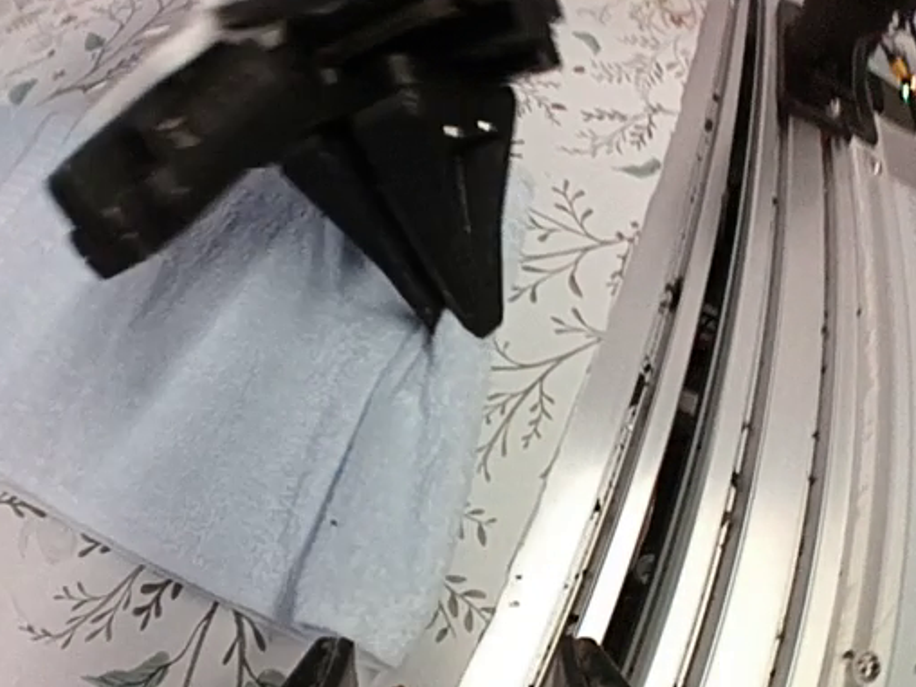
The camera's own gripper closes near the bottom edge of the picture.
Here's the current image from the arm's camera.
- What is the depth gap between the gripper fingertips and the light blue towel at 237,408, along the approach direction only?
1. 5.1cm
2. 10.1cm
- 2
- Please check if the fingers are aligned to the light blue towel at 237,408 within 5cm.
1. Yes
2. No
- 2
